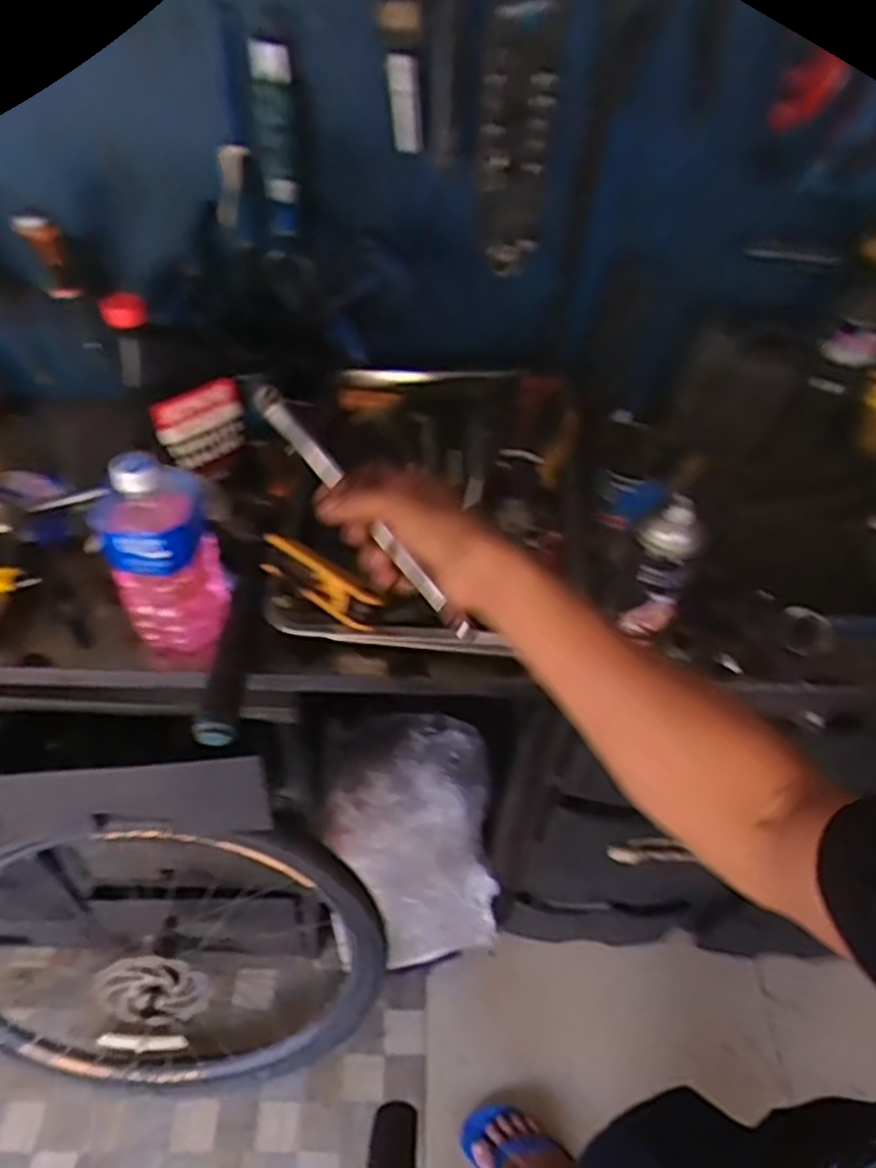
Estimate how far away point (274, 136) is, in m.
0.750
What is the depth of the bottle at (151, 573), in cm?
69.8
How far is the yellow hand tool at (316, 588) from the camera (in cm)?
68.7
